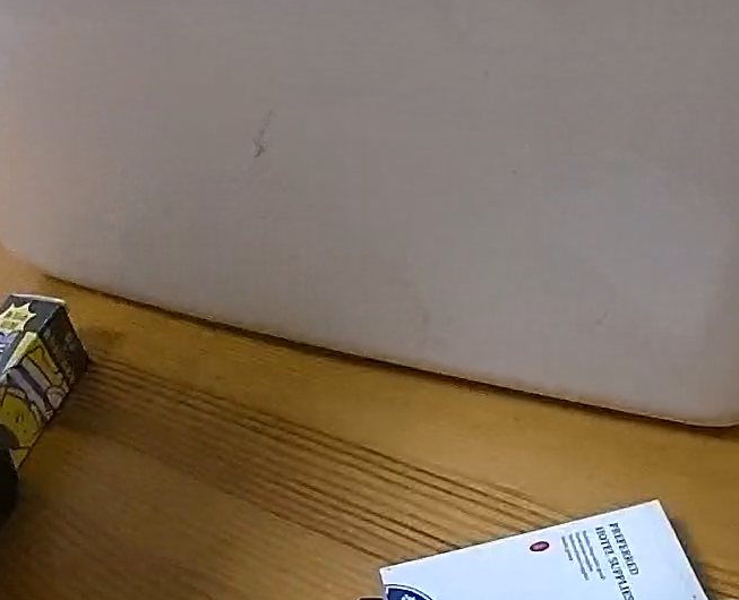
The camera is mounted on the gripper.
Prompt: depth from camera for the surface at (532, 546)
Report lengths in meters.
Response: 0.145 m

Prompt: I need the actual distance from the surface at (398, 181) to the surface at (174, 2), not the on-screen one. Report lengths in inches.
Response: 2.3 in

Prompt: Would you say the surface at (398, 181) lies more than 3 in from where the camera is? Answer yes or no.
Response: Yes

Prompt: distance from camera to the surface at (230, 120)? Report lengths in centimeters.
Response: 17.4 cm

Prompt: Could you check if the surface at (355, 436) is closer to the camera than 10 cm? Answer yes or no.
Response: No

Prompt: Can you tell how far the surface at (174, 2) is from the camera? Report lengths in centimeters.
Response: 15.7 cm

